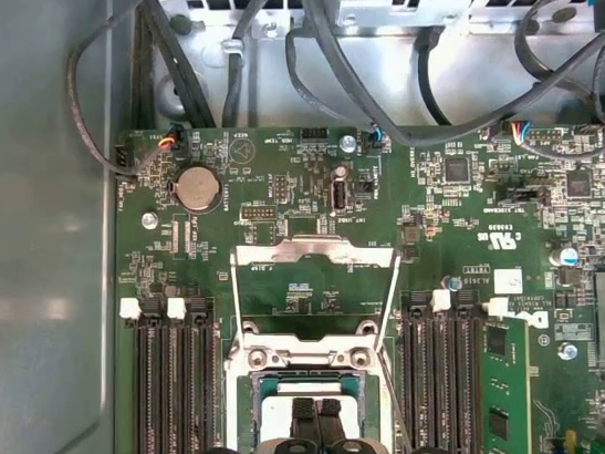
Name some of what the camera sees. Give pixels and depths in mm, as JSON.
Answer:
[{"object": "motherboard", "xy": [460, 220], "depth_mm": 209}]

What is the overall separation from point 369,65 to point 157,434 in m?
0.208

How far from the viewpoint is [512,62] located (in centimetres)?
23.3

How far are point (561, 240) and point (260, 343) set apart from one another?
5.86 inches

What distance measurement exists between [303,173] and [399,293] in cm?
7.2

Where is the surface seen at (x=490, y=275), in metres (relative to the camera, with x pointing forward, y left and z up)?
(0.207, -0.088, -0.023)

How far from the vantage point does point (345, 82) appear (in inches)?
6.38

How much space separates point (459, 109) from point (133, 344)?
0.646ft

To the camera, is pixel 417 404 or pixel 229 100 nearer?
pixel 417 404

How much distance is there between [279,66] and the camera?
0.758ft

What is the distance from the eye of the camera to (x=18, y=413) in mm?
133

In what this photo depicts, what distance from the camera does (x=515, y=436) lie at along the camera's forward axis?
0.564 feet

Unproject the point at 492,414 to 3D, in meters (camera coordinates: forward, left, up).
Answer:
(0.185, -0.081, -0.080)

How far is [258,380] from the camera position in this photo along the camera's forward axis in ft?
0.638

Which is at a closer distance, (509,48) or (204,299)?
(204,299)

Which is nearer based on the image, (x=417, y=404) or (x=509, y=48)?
(x=417, y=404)

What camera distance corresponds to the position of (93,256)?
0.189 m

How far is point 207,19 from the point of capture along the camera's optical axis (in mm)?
230
